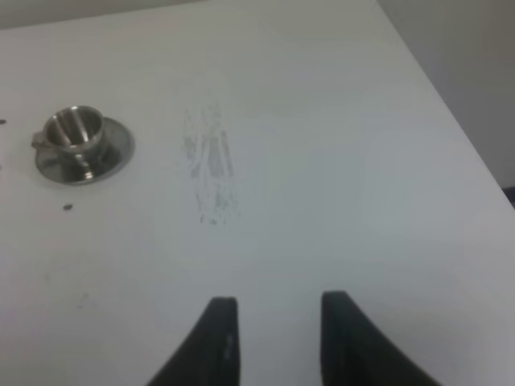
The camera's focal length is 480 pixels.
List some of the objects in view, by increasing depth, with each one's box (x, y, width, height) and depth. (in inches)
1. metal cup: [32, 106, 77, 61], 18.8 in
2. metal saucer: [35, 117, 99, 68], 19.1 in

